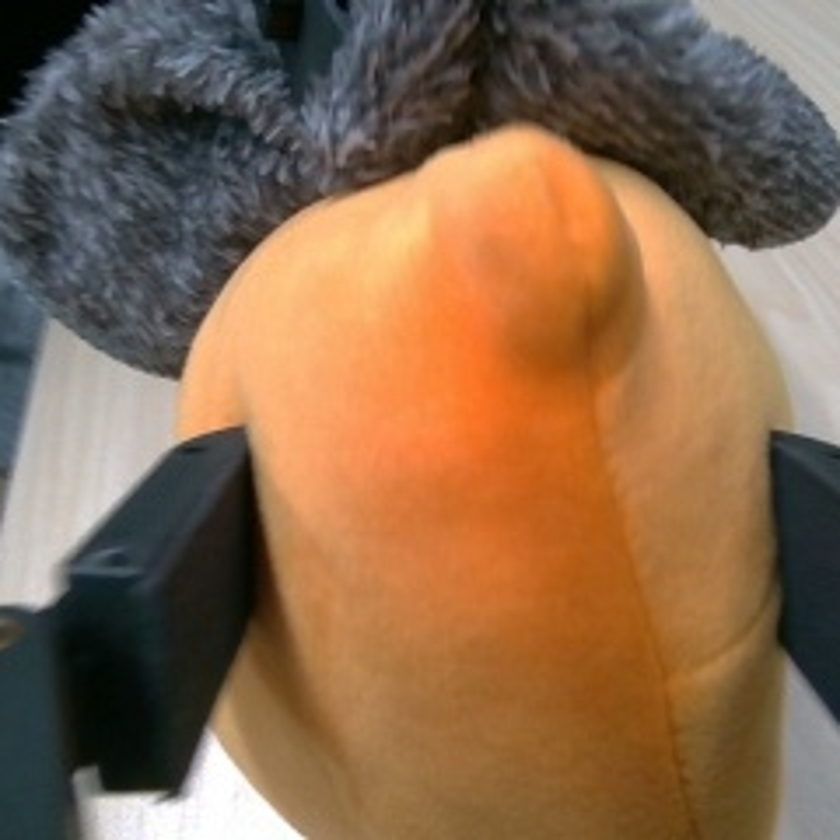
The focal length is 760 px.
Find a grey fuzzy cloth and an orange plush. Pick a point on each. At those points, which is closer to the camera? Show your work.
Grey fuzzy cloth: pixel (166, 152), depth ~ 12.7 cm
Orange plush: pixel (484, 358), depth ~ 7.3 cm
Depths: 7.3 < 12.7
Closer: orange plush
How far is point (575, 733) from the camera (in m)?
0.076
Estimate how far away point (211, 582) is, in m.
0.075
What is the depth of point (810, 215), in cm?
11.5
